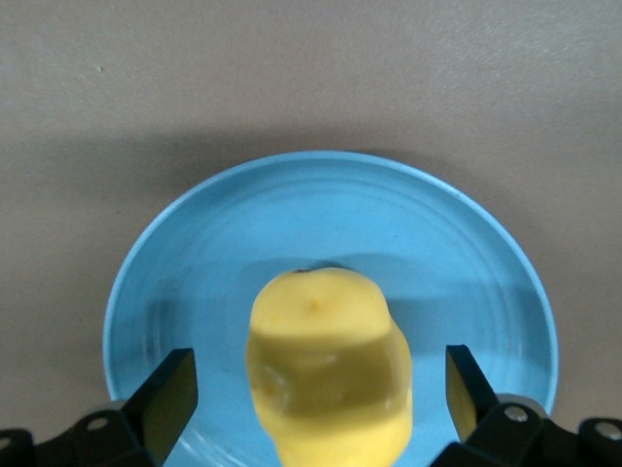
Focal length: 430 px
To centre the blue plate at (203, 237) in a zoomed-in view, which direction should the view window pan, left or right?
left
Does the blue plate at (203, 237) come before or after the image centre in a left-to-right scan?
before
